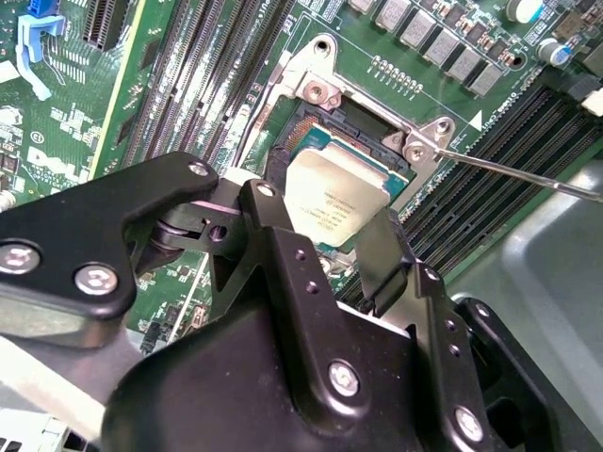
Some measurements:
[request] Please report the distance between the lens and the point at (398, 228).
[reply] I'd say 137 millimetres.
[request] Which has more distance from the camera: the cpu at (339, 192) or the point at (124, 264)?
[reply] The cpu at (339, 192), it's more distant.
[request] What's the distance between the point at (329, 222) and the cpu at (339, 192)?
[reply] Somewhere around 15 millimetres.
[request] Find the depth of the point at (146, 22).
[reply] About 102 millimetres.
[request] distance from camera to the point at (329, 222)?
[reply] About 160 millimetres.
